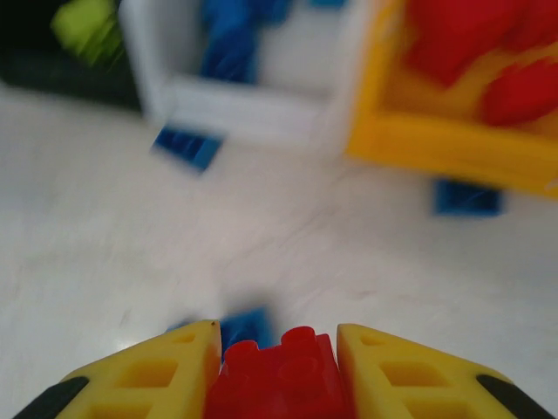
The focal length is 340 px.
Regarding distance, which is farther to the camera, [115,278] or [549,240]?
[115,278]

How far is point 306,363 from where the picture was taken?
0.250 feet

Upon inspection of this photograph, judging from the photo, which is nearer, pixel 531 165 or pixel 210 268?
pixel 531 165

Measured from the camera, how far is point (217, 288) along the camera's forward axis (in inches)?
8.79

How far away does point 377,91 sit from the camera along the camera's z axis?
161mm

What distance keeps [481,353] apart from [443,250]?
0.061 metres

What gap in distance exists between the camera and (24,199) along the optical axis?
0.842 ft

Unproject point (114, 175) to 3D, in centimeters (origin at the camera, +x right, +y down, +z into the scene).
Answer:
(-11.6, -2.6, 24.6)

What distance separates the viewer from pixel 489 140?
161mm

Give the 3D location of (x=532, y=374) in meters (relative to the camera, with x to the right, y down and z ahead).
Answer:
(0.142, 0.091, 0.188)

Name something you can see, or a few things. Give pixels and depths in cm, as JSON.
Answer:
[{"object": "red lego", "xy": [281, 377], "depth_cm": 7.4}, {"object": "orange-yellow bin", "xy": [453, 150], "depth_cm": 16.7}]

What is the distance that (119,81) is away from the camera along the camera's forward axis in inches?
7.95

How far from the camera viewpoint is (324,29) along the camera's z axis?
0.760 ft

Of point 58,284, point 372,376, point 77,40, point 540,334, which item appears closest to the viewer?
point 372,376

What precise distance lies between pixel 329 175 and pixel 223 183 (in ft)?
0.231

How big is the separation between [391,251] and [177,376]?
0.170 meters

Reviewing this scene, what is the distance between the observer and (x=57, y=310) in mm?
241

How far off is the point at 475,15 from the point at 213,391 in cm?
19.0
